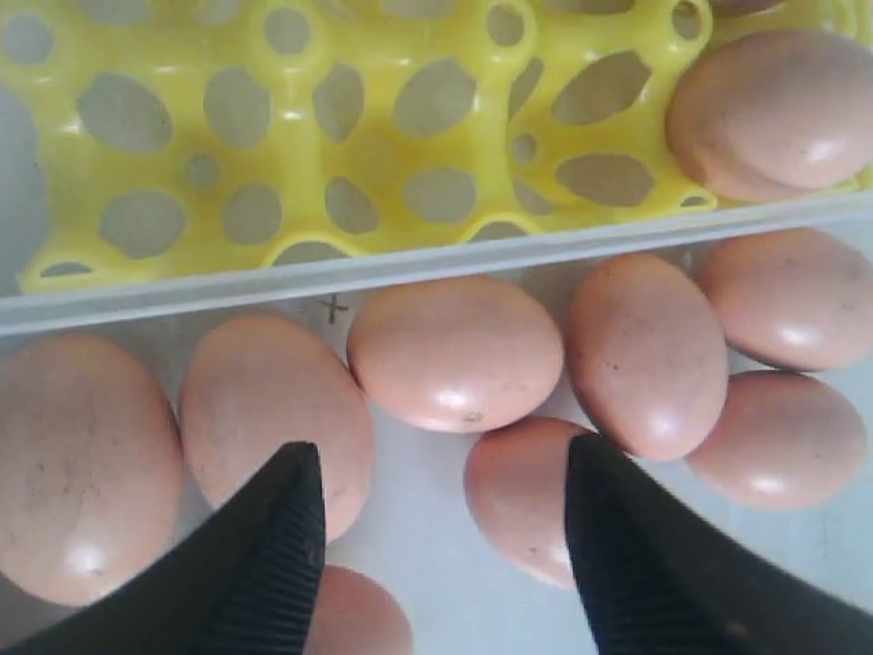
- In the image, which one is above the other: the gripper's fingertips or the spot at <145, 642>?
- the gripper's fingertips
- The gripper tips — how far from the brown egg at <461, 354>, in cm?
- ~5.0 cm
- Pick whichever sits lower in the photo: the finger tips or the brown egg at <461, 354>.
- the finger tips
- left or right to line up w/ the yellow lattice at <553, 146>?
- right
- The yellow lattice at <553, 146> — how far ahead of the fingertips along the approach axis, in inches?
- ~3.9 in
